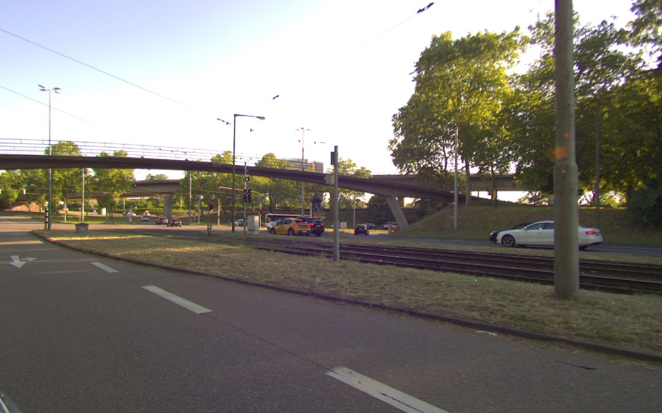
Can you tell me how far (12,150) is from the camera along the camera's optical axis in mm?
32802

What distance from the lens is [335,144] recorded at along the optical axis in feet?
36.7

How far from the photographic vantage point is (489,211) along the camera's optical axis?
130 feet

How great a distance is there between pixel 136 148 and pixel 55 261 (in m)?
24.0

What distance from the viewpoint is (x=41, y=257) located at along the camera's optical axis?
45.5 ft

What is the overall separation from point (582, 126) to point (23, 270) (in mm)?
35496

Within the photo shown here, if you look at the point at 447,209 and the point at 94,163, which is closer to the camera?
the point at 94,163

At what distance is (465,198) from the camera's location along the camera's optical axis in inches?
2028

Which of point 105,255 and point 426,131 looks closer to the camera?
point 105,255

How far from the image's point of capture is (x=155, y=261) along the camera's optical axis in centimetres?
1137

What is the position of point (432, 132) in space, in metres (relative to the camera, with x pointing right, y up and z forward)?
(10.69, 7.68, 42.00)

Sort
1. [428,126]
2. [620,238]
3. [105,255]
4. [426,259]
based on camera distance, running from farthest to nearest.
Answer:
[428,126], [620,238], [105,255], [426,259]

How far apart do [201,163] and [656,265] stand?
32890 mm

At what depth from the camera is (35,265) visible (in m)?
11.3

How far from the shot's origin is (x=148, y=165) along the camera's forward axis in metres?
35.3

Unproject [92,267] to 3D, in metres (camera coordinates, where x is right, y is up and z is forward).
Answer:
(-6.76, -1.69, 10.63)

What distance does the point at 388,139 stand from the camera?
59754 mm

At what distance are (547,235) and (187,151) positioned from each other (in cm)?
2964

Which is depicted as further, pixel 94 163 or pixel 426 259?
pixel 94 163

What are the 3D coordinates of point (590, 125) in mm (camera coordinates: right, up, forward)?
(19759, 6015, 30920)

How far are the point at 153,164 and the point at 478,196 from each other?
127 ft

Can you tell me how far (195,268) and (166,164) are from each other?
96.0 ft

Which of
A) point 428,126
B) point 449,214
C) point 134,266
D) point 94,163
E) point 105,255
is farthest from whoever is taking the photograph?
point 449,214
